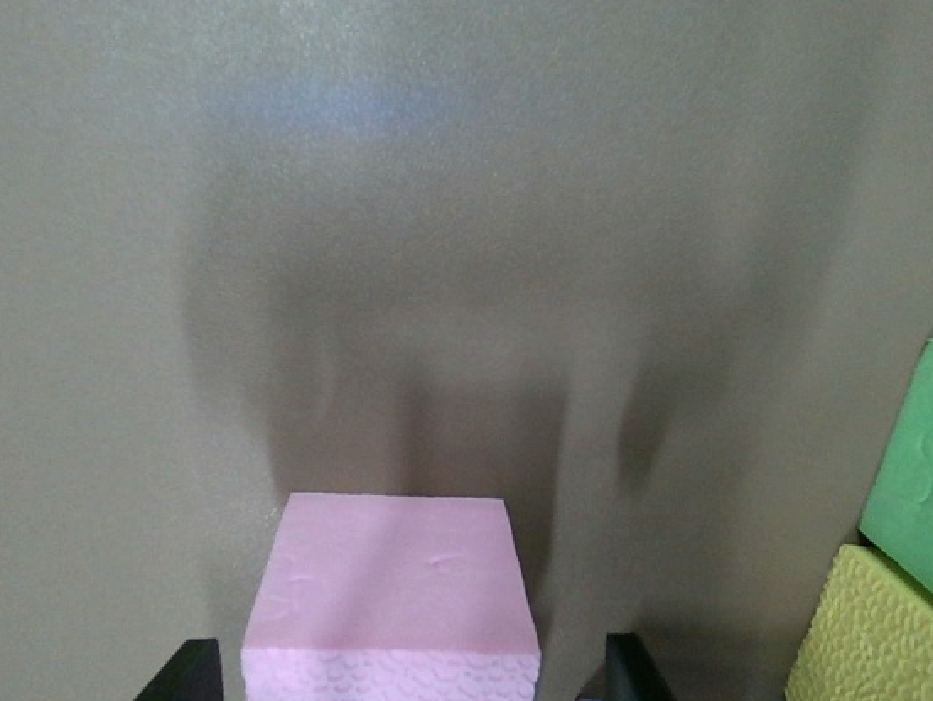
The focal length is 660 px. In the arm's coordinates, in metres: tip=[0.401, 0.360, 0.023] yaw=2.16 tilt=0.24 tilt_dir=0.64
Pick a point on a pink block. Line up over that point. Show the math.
Pink block: at (390, 651)
Going straight down, the gripper lands at: (415, 645)
Offset right in the picture ~ -0.002 m
Offset up in the picture ~ 0.026 m
Picture right, in the arm's axes = (cos(yaw), sin(yaw)) = (cos(2.16), sin(2.16)) = (-0.556, 0.831)
Picture up, in the arm's axes = (-sin(yaw), cos(yaw)) = (-0.831, -0.556)
Move = offset right * picture right + offset up * picture up = -0.002 * (-0.556, 0.831) + 0.026 * (-0.831, -0.556) = (-0.020, -0.016) m
Target = tip + move = (0.401, 0.360) + (-0.020, -0.016) = (0.381, 0.344) m
Distance to move = sqrt((-0.020)**2 + (-0.016)**2) = 0.026 m
Lined up already (within 0.02 m)? 0.026 >= 0.02, so no
